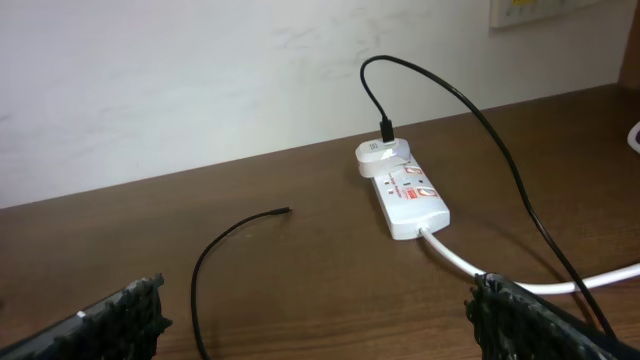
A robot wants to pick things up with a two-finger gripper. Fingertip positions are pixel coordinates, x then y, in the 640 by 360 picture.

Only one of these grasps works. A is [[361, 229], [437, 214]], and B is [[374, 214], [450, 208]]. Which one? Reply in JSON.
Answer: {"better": "B", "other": "finger_hits_object"}

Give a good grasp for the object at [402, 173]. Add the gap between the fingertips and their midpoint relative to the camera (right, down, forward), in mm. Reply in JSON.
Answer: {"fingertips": [[375, 220], [449, 205]], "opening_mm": 86, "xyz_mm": [109, 39, 371]}

